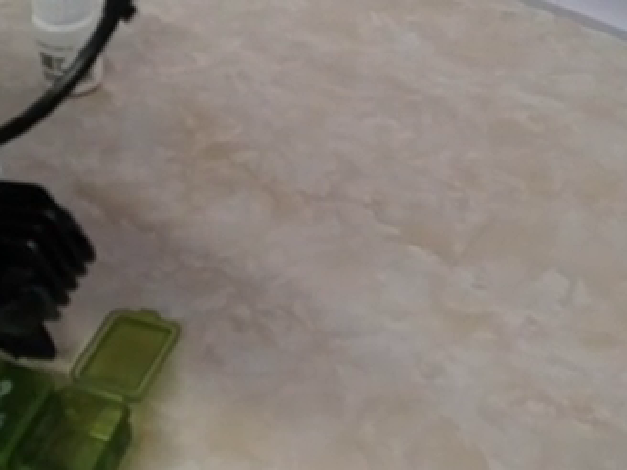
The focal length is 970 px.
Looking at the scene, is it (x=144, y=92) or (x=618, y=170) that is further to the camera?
(x=144, y=92)

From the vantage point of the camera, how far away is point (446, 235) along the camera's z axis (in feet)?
1.392

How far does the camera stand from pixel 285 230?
0.423 m

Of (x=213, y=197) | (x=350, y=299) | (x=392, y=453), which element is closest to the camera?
(x=392, y=453)

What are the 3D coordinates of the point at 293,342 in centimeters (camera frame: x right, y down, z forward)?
(-0.8, 4.2, 38.0)

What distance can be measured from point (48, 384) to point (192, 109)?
189mm

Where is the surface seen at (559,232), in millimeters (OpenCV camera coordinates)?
(110, -1, 428)

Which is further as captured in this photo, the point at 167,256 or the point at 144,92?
the point at 144,92

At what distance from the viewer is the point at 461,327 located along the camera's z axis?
1.271 feet

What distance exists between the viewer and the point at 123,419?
1.085 ft

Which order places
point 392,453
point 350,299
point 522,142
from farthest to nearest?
point 522,142 > point 350,299 > point 392,453

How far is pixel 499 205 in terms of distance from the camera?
1.439ft

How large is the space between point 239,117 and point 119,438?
0.197m

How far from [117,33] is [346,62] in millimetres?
128

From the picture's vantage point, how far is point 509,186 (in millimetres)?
448

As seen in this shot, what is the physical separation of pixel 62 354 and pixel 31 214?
146mm

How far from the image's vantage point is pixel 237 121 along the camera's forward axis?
1.562ft

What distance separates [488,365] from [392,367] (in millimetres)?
37

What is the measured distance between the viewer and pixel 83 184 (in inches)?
17.32

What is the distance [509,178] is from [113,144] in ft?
0.617

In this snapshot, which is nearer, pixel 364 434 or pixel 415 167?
pixel 364 434

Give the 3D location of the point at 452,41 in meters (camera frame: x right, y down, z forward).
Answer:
(0.077, -0.108, 0.532)

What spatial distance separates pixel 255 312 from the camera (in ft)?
1.278
